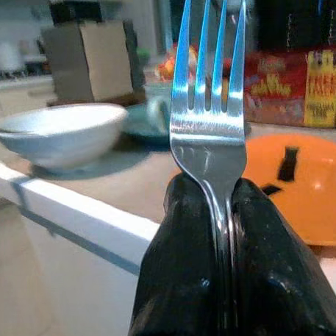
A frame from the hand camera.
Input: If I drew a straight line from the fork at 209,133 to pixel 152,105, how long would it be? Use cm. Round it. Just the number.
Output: 31
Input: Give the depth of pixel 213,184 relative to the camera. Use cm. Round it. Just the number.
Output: 9
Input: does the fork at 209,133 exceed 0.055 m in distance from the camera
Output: Yes
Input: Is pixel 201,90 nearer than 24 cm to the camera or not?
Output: Yes
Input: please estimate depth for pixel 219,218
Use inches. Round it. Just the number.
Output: 3
